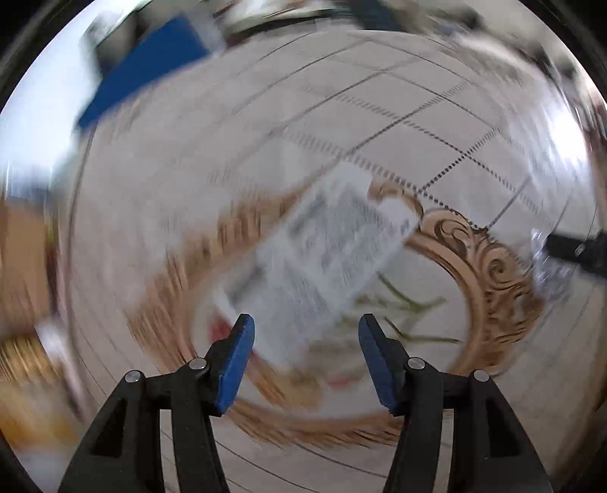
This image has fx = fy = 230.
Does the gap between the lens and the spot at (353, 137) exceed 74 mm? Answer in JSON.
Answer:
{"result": true}
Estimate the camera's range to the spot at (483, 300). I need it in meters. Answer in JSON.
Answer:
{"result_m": 0.135}
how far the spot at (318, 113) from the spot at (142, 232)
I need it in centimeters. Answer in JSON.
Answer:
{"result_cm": 20.5}
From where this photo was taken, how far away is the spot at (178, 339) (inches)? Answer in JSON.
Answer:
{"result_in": 7.0}
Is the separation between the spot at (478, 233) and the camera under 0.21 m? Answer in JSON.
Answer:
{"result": true}
